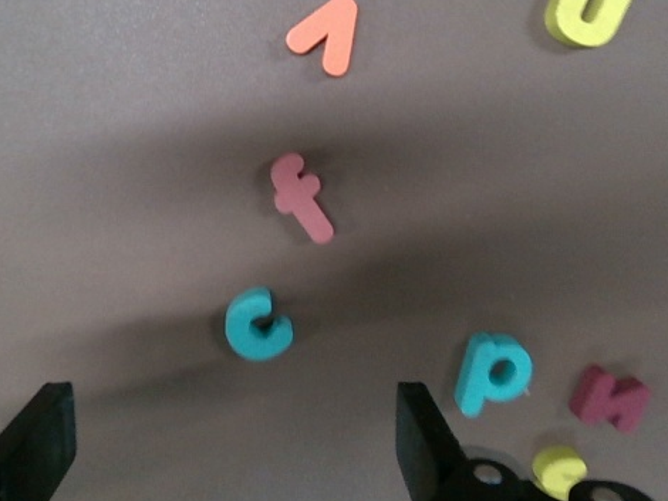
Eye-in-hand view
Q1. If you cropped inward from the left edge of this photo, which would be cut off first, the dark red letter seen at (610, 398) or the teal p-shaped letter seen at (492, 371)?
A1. the teal p-shaped letter

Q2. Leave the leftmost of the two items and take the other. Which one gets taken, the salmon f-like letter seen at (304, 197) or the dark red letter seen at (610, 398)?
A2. the dark red letter

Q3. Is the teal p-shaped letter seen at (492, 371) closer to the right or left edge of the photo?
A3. right

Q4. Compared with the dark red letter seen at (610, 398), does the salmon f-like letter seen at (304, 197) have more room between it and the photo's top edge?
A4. no

